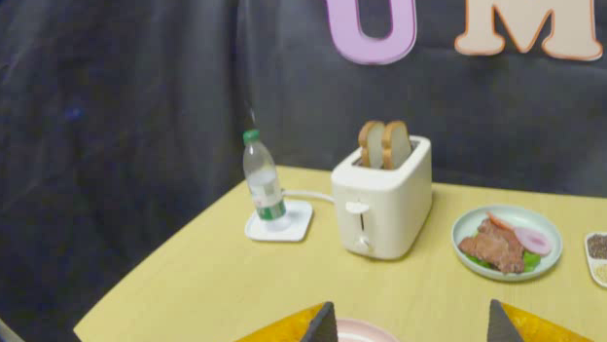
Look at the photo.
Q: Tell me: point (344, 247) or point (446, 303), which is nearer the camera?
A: point (446, 303)
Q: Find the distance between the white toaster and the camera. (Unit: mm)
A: 448 millimeters
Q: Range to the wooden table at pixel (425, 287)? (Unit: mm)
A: 421 millimeters
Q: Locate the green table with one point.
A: This photo doesn't show any green table.
